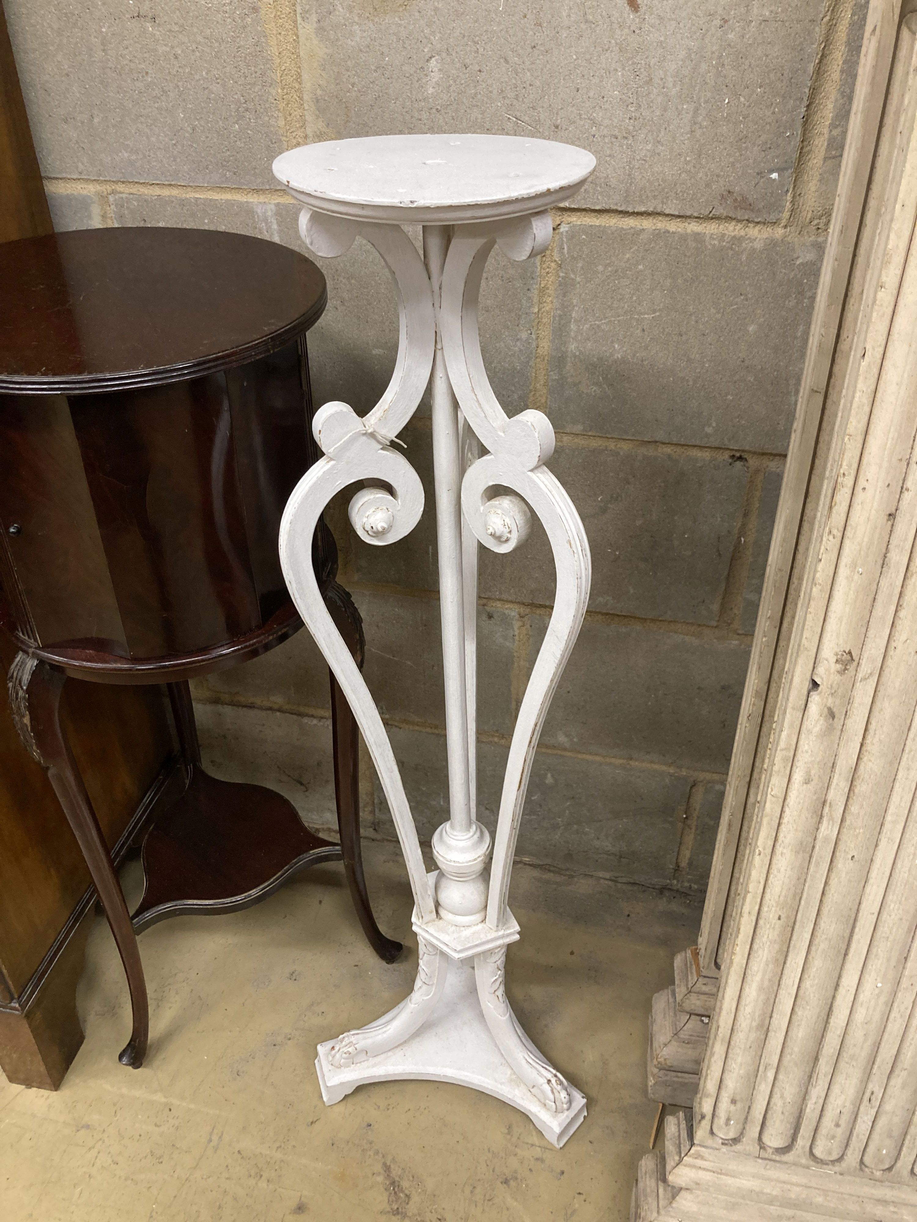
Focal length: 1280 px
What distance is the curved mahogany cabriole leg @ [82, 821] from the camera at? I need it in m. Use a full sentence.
The curved mahogany cabriole leg @ [82, 821] sits 1.42 m from the camera.
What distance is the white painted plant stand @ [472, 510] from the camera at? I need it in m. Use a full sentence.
The white painted plant stand @ [472, 510] sits 1.17 m from the camera.
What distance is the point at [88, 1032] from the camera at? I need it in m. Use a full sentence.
The point at [88, 1032] sits 1.65 m from the camera.
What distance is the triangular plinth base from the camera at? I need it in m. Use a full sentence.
The triangular plinth base sits 1.56 m from the camera.
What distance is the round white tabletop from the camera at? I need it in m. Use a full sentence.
The round white tabletop sits 1.02 m from the camera.
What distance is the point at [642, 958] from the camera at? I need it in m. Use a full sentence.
The point at [642, 958] sits 1.75 m from the camera.
